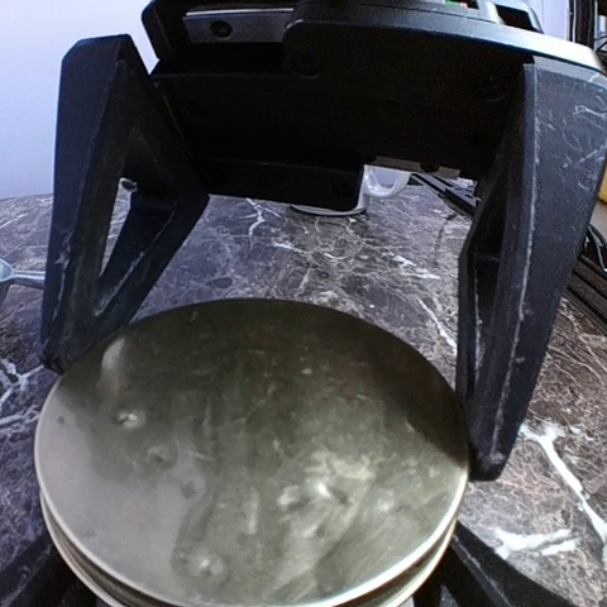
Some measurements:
The camera's distance to the tin @ x=254, y=443 comes out to 7.0 cm.
According to the wrist camera, the tin @ x=254, y=443 sits relative to the claw's center line at 3.7 cm up.
